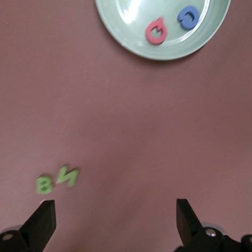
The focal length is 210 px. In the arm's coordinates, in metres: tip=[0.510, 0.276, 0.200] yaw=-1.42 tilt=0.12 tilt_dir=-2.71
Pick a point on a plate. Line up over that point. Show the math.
Plate: pixel (128, 32)
Spot straight below the gripper: (118, 137)
Offset right in the image ≈ 0.019 m
Offset up in the image ≈ 0.167 m
Image right, in the arm's axes = (cos(yaw), sin(yaw)) = (cos(-1.42), sin(-1.42)) = (0.150, -0.989)
Image up, in the arm's axes = (-sin(yaw), cos(yaw)) = (0.989, 0.150)
Move = offset right × image right + offset up × image up = 0.019 × (0.150, -0.989) + 0.167 × (0.989, 0.150) = (0.168, 0.006) m
Target = tip + move = (0.510, 0.276) + (0.168, 0.006) = (0.678, 0.282) m
Distance to move = √(0.168² + 0.006²) = 0.168 m
Lined up before moving (within 0.02 m)? 0.168 ≥ 0.02, so no
